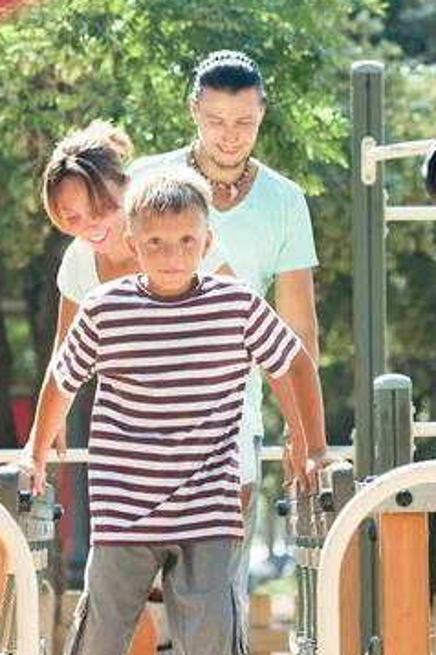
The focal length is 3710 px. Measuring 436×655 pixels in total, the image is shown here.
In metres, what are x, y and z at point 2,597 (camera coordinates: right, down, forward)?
(-0.52, 0.65, 8.91)

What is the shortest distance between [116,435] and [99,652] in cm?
47

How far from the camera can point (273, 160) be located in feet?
68.1

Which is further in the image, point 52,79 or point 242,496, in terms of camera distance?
point 52,79

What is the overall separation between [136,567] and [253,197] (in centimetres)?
170

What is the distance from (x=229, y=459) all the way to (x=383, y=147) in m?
4.21

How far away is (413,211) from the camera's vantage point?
11.5 metres

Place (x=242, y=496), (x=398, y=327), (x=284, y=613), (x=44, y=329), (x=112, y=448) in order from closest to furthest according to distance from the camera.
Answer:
1. (x=112, y=448)
2. (x=242, y=496)
3. (x=44, y=329)
4. (x=398, y=327)
5. (x=284, y=613)

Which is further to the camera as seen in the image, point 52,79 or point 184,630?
point 52,79

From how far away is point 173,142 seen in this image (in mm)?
20668

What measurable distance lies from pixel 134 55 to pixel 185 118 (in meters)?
1.01

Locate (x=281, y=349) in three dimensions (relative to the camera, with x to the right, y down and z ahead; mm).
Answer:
(132, 46, 7765)

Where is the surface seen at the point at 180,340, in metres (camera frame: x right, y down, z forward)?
(-0.08, 0.03, 7.64)

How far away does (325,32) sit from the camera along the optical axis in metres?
21.3

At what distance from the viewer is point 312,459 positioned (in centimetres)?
798

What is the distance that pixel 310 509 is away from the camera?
26.2 feet

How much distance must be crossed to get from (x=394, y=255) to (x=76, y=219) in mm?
27146

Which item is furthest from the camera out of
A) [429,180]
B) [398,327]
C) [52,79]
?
[398,327]

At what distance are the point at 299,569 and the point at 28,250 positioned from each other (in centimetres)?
2037

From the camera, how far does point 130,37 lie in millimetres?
19251

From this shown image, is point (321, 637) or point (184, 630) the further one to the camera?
point (184, 630)

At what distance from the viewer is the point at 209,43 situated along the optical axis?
63.8 feet

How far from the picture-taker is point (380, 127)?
12491 mm
